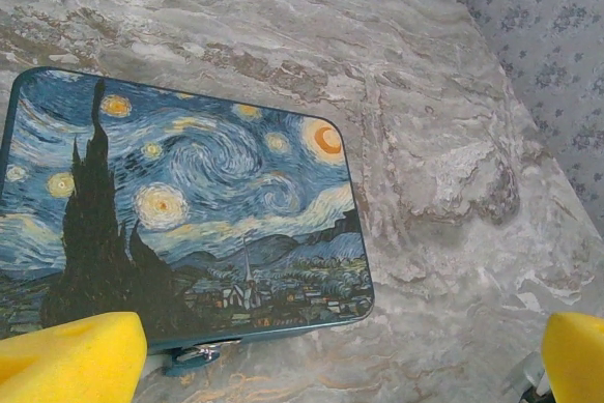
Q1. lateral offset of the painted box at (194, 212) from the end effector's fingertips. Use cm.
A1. left: 7 centimeters

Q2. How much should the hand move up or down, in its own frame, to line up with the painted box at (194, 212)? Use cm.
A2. down: 3 centimeters

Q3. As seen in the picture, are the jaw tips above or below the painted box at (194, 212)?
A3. below

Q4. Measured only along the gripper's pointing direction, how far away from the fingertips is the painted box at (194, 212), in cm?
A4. 10 centimeters

